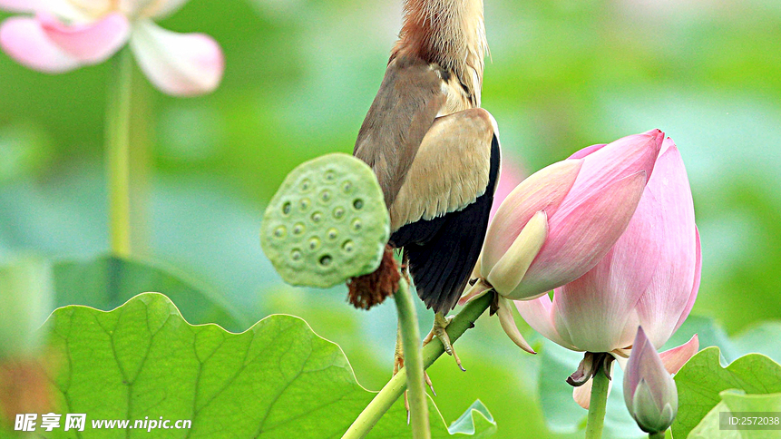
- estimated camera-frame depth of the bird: 80.9 centimeters
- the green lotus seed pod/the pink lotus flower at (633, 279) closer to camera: the green lotus seed pod
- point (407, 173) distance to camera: 77.6 centimeters
